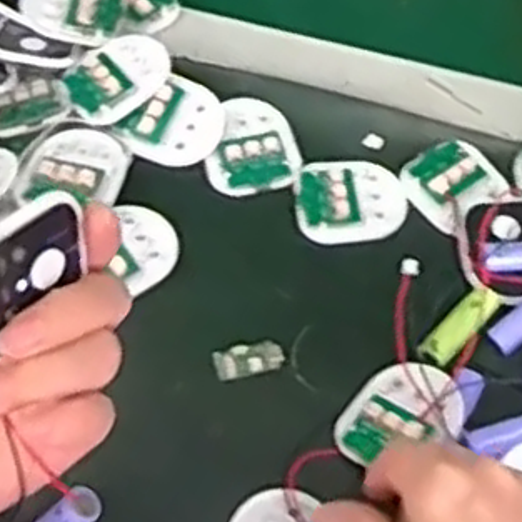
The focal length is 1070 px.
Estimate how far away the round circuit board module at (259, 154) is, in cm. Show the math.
Edge pixels: (249, 97), (249, 196)
Physical size ~ 5.5 cm
Size in the image = 196 - 97 = 99 px
Distance from the camera = focal length * physical size / size in the image = 1070 * 5.5 / 99 = 59.4 cm
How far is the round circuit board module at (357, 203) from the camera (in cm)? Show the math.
Edge pixels: (294, 203), (408, 203)
Physical size ~ 6.1 cm
Size in the image = 408 - 294 = 114 px
Distance from the camera = focal length * physical size / size in the image = 1070 * 6.1 / 114 = 57.3 cm
